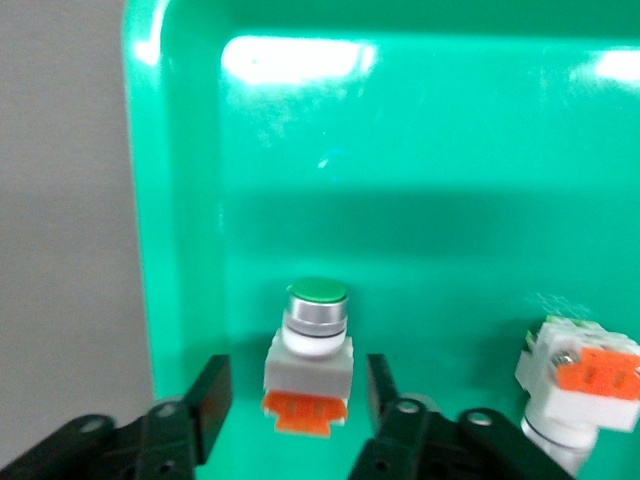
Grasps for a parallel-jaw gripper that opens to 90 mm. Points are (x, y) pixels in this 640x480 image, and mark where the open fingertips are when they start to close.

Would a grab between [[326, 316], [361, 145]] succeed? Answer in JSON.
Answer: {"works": false, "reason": "finger_hits_object"}

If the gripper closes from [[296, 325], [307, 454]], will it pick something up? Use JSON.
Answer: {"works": false, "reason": "finger_hits_object"}

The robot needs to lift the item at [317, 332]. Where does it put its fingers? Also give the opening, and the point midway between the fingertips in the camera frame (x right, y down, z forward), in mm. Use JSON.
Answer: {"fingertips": [[250, 336], [376, 354]], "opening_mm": 59, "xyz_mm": [-5, 47, 180]}

